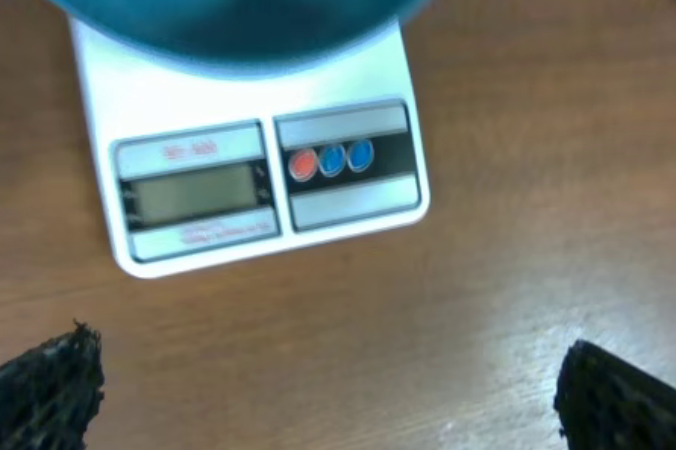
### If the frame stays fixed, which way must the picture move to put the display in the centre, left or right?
right

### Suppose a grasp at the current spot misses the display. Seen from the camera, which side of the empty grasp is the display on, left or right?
left

